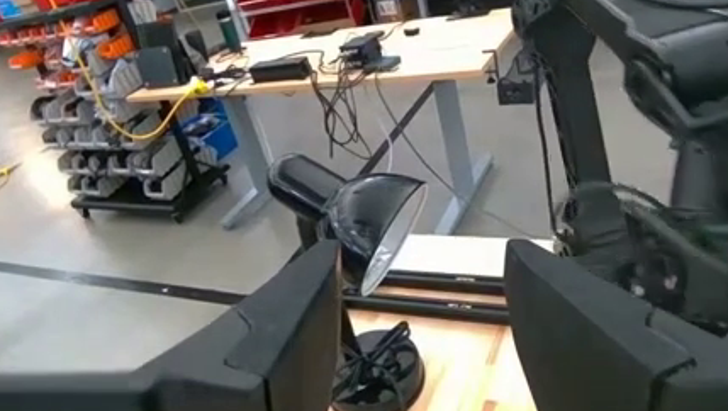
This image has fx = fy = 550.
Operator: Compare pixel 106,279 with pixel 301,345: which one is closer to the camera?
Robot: pixel 301,345
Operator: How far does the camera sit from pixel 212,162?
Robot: 3.40 meters
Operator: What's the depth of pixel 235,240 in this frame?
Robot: 2.86 meters
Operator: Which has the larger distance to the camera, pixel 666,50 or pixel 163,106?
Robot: pixel 163,106
